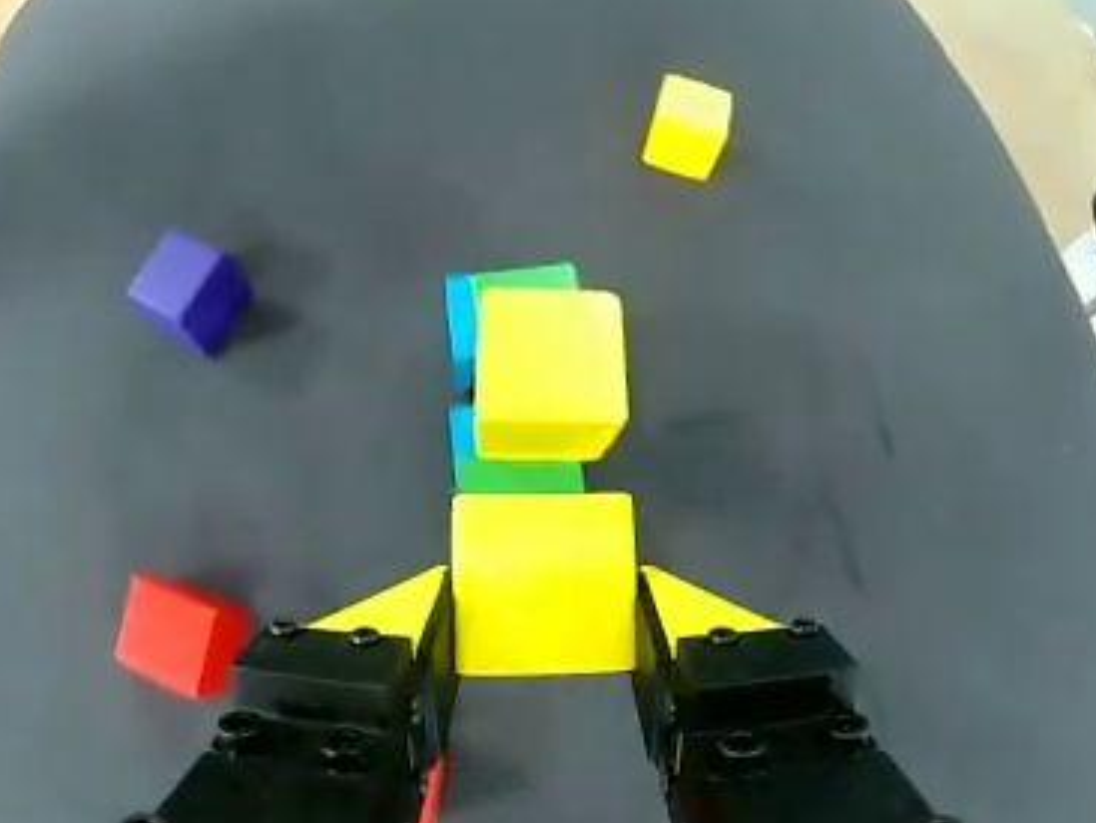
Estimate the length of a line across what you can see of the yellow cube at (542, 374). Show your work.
Physical span ≈ 2.9 cm
Edge pixels: (477, 374), (624, 374)
Span in the image = 624 - 477 = 147 px
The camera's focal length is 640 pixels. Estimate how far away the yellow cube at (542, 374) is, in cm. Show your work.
Depth = focal length · physical span / span in the image = 640 · 2.9 / 147 = 12.6 cm
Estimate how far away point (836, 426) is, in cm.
22.7
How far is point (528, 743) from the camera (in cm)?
16.9
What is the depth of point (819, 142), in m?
0.29
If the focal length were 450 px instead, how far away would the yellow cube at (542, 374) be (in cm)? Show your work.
Depth = focal length · physical span / span in the image = 450 · 2.9 / 147 = 8.9 cm
